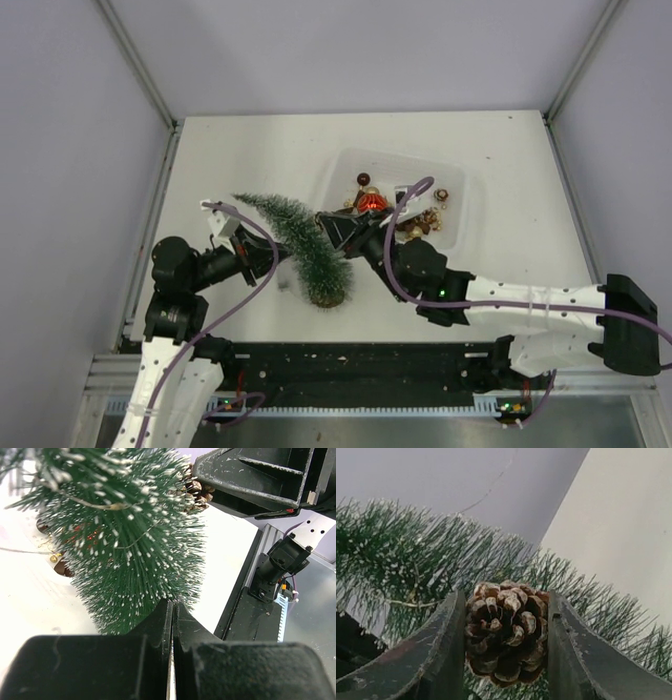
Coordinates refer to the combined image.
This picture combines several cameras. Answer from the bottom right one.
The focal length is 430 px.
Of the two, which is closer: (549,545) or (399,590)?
(399,590)

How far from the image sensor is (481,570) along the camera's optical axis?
0.650 feet

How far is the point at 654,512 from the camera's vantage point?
1.880 ft

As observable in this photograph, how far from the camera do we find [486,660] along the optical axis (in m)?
0.139

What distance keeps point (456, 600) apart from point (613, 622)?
0.101 meters

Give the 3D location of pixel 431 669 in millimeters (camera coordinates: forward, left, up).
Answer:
(85, 14, -18)

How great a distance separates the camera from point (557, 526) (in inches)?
28.86

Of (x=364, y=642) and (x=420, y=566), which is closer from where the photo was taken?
(x=420, y=566)

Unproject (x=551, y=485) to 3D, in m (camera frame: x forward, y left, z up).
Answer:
(0.836, -0.095, 0.177)

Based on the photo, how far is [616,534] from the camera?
61.1 centimetres

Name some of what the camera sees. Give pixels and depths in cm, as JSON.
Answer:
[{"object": "brown pinecone", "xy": [507, 632], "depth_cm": 13.9}]

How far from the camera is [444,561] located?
0.197m

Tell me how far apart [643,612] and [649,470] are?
0.797ft

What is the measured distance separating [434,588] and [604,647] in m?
0.113

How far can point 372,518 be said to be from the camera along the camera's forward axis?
0.650ft

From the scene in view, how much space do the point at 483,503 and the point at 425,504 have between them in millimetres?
109

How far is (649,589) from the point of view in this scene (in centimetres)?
51.4

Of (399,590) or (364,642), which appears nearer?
(399,590)
